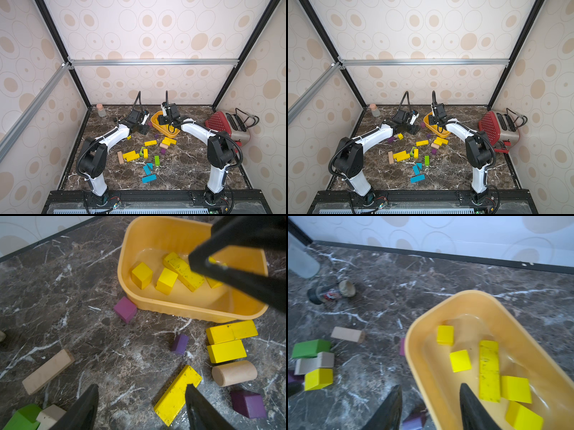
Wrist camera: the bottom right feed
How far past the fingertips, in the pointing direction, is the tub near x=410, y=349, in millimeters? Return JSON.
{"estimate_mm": 88}
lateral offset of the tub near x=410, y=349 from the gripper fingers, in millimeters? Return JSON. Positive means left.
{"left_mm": 33}
